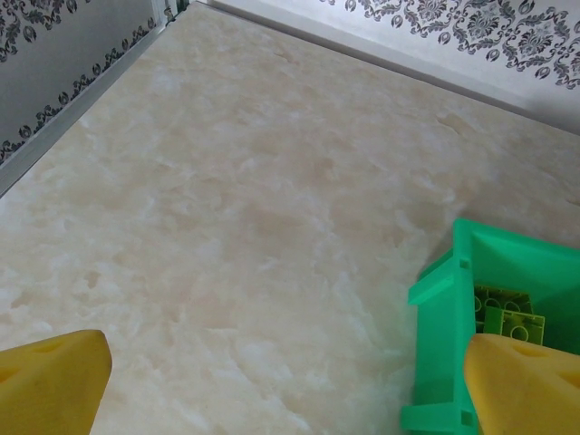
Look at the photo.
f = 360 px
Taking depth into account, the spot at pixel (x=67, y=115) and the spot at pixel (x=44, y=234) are eighteen centimetres apart.
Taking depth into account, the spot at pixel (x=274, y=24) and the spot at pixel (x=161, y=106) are twenty-one centimetres apart.
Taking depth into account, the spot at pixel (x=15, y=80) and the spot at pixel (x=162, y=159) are seventeen centimetres apart.
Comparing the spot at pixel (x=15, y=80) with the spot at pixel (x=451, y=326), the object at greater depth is the spot at pixel (x=15, y=80).
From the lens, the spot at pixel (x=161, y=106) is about thirty-seven centimetres away.
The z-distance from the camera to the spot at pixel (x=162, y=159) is thirty-four centimetres.
